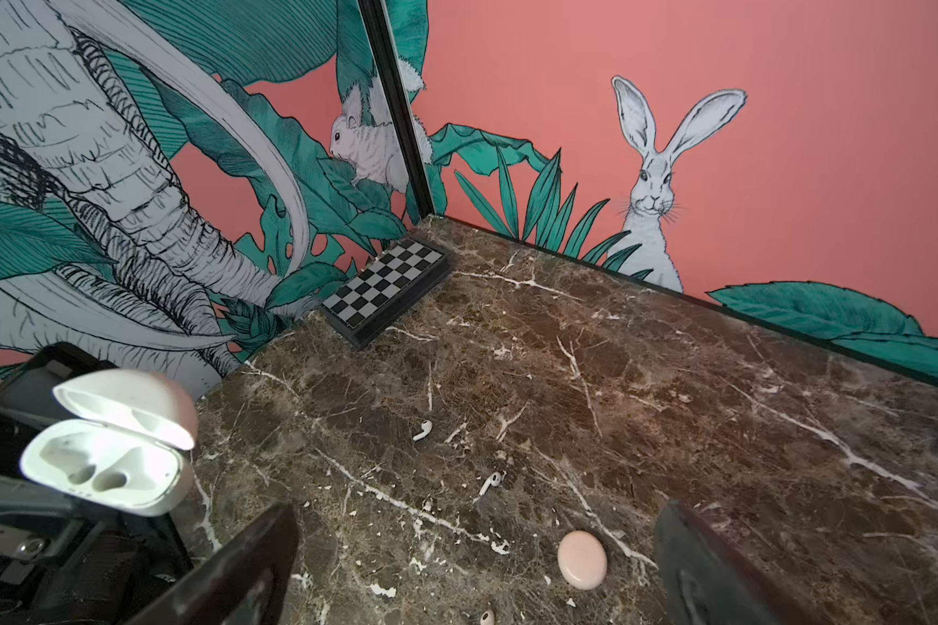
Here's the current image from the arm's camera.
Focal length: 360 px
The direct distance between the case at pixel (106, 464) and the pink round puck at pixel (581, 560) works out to 39 cm.
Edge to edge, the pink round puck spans 5 cm.
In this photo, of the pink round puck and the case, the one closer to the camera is the case.
